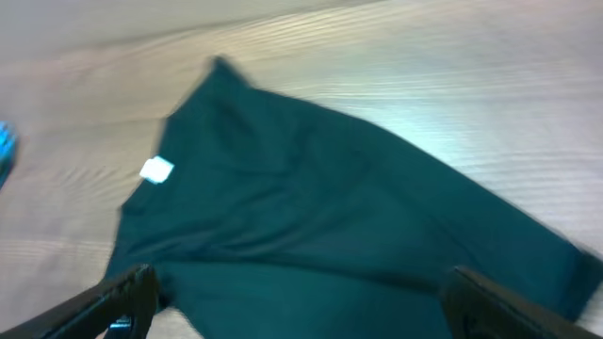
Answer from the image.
Of the point at column 315, row 258 and the point at column 100, row 290, the camera is closer to the point at column 100, row 290.
Looking through the camera, the point at column 138, row 259 is about 48 cm away.
The point at column 315, row 258 lies at a distance from the point at column 276, row 178 of about 12 cm.
The point at column 505, row 169 lies at roughly 37 cm from the camera.
The distance from the camera to the point at column 276, row 178 is 44 cm.
The distance between the lens and the point at column 360, row 160 is 42 cm.
